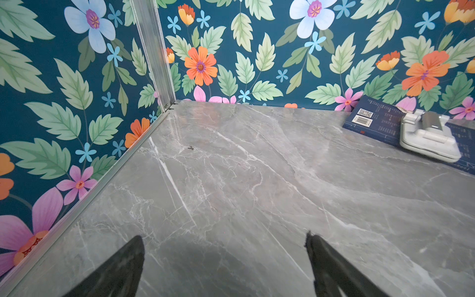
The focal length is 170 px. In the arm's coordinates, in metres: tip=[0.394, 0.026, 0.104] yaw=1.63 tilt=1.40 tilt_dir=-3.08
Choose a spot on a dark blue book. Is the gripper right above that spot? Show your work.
Dark blue book: pixel (373, 120)
Spot straight below the gripper: below the image
Offset right in the image: about 0.296 m
Offset up in the image: about 0.253 m
Image right, in the arm's axes = (cos(yaw), sin(yaw)) = (cos(1.63), sin(1.63)) = (-0.059, 0.998)
Image up, in the arm's axes = (-sin(yaw), cos(yaw)) = (-0.998, -0.059)
Move = offset right * image right + offset up * image up = 0.296 * (-0.059, 0.998) + 0.253 * (-0.998, -0.059) = (-0.270, 0.280) m
New position = tip + move = (0.394, 0.026) + (-0.270, 0.280) = (0.124, 0.306) m
Length of the move = sqrt((-0.270)^2 + 0.280^2) = 0.389 m
Lined up (within 0.02 m)? 0.389 >= 0.02, so no
